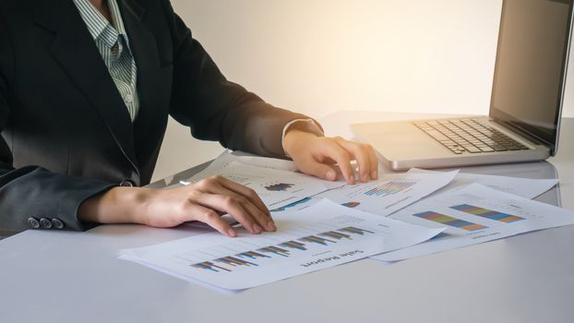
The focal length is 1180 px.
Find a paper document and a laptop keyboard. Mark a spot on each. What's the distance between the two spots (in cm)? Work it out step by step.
Paper document: pixel (281, 247), depth ~ 122.8 cm
Laptop keyboard: pixel (468, 136), depth ~ 171.3 cm
Difference across the image ~ 29.7 cm
Depth difference = 171.3 - 122.8 = 48.5 cm
Distance = sqrt(difference across the image**2 + depth difference**2) = sqrt(29.7**2 + 48.5**2) = 56.9 cm
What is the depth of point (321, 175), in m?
1.535
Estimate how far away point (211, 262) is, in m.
1.191
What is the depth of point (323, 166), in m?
1.540
